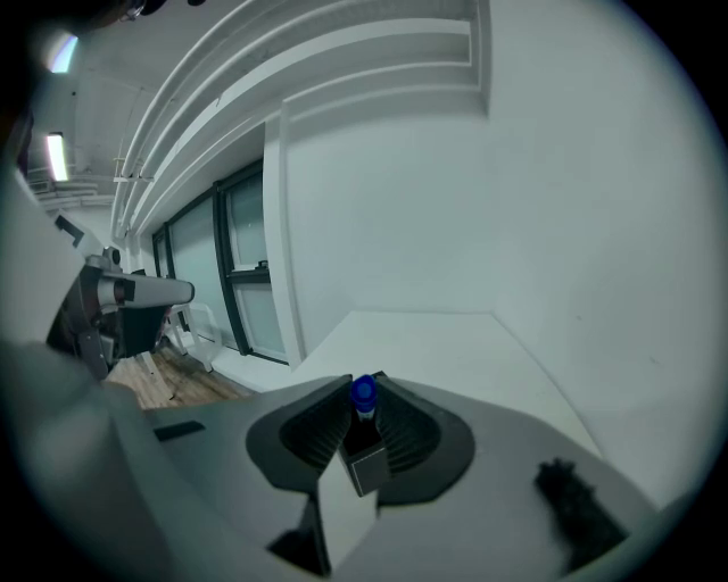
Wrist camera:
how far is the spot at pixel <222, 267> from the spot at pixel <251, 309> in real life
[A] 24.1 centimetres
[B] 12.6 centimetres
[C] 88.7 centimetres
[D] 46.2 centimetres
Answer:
D
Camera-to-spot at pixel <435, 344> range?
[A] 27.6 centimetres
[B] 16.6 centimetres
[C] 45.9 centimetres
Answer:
C
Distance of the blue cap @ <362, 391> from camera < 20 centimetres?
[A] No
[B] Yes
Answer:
B
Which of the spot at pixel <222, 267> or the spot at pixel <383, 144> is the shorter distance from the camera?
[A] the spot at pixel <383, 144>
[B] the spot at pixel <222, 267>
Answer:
A
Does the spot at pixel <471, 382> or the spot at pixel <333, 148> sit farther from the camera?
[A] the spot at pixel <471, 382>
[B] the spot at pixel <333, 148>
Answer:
B
